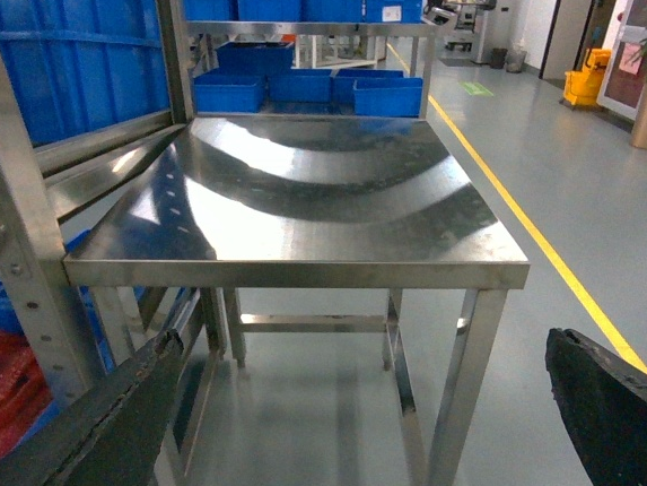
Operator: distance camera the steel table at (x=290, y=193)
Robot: 69.1 cm
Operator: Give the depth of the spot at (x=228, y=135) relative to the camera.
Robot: 94.2 cm
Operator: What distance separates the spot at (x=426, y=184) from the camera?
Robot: 72.6 cm
